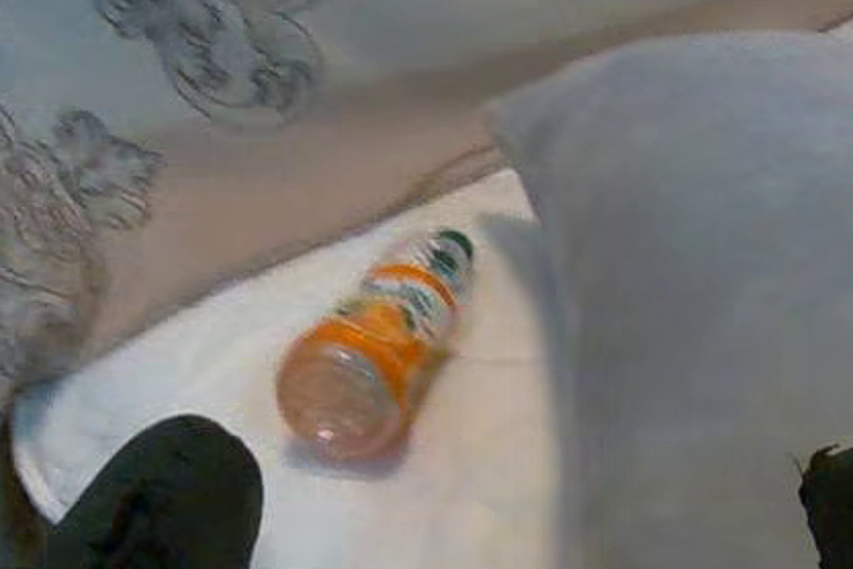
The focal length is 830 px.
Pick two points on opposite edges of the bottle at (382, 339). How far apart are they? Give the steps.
True size ≈ 5.3 cm
Endpoints: (330, 313), (434, 365)
Size in pixels = sqrt((434 - 330)^2 + (365 - 313)^2) = 116 px
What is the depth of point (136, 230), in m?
0.46
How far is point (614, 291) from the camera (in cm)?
28.4
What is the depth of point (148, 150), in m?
0.47
